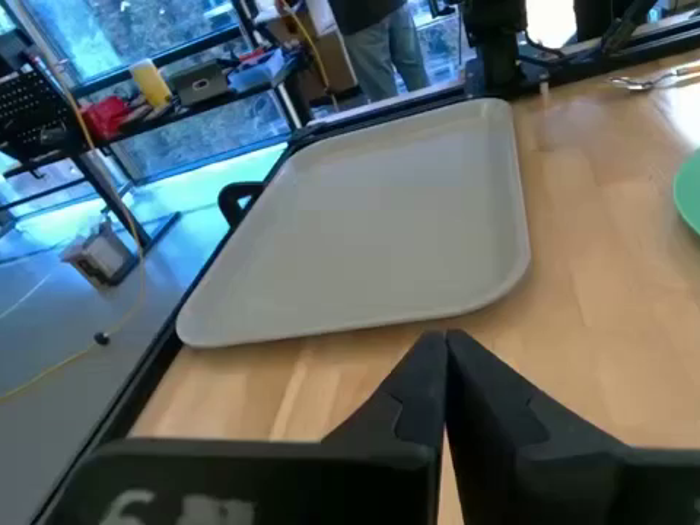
farther from viewpoint the surface at column 61, row 95 vs the surface at column 126, row 321 = surface at column 61, row 95
the surface at column 235, row 162 depth from viewpoint (cm) = 365
d(the surface at column 126, row 321, the surface at column 61, row 95) (cm) = 138
distant one of the surface at column 419, row 96, the surface at column 194, row 261 = surface at column 194, row 261
